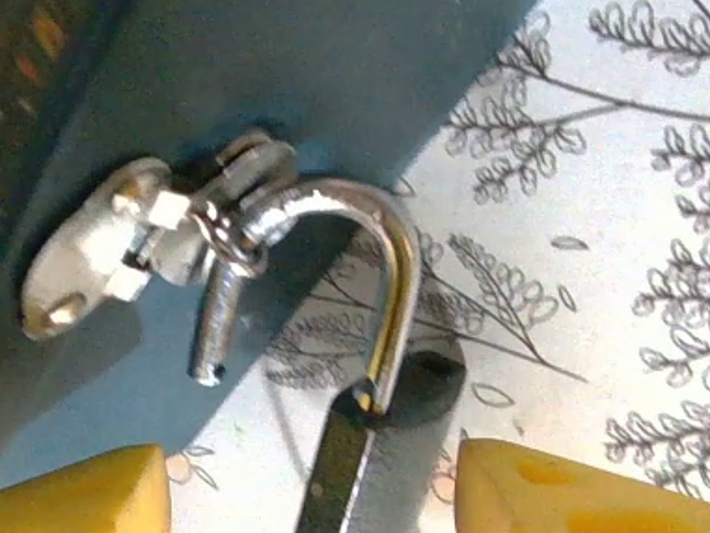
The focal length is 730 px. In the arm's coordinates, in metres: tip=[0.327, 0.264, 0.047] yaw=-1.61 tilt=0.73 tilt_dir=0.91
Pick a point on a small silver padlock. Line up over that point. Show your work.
Small silver padlock: at (343, 504)
Going straight down, the gripper lands at: (328, 470)
Offset right in the image ≈ 0.002 m
Offset up in the image ≈ -0.004 m
Image right, in the arm's axes = (cos(yaw), sin(yaw)) = (cos(-1.61), sin(-1.61)) = (-0.039, -0.999)
Image up, in the arm's axes = (-sin(yaw), cos(yaw)) = (0.999, -0.039)
Move = offset right × image right + offset up × image up = 0.002 × (-0.039, -0.999) + (-0.004) × (0.999, -0.039) = (-0.004, -0.002) m
Goal = tip + move = (0.327, 0.264) + (-0.004, -0.002) = (0.323, 0.262) m
Distance to move = √((-0.004)² + (-0.002)²) = 0.004 m
Lined up already (within 0.02 m)? 0.004 < 0.02, so yes
